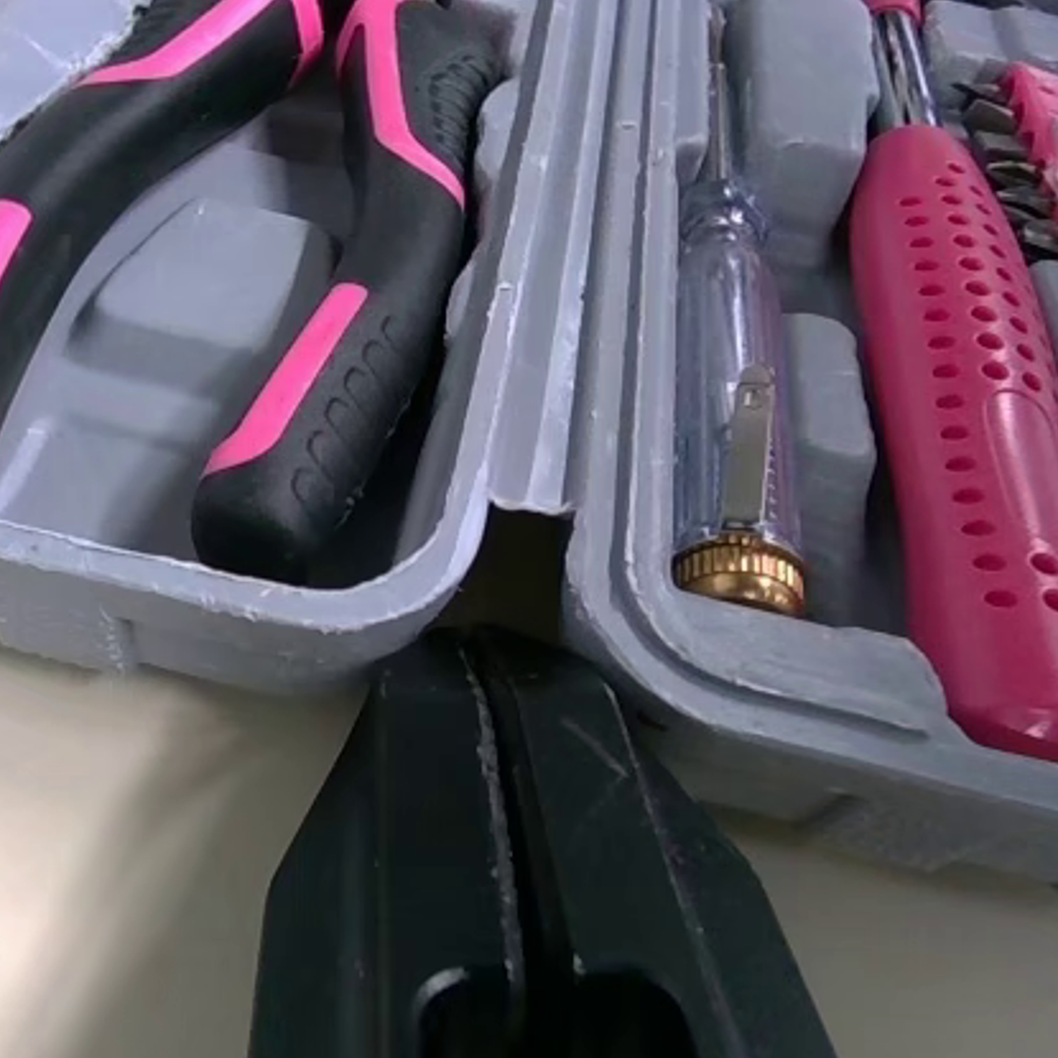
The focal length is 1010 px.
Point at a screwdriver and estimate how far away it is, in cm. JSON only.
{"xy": [1018, 613], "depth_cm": 9.3}
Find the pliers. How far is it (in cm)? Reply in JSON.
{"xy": [230, 26], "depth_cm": 12.5}
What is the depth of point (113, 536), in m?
0.101
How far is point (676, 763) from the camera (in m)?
0.086
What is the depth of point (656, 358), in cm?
10.4
